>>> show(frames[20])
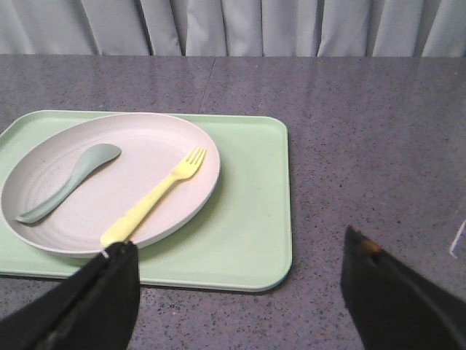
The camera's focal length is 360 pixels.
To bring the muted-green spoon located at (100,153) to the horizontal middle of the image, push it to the right.
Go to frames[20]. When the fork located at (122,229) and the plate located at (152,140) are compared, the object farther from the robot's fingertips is the plate.
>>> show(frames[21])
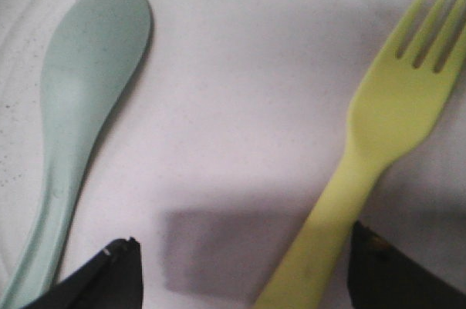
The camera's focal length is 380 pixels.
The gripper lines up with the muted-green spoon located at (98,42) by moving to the left.
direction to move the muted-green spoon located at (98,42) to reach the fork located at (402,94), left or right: right
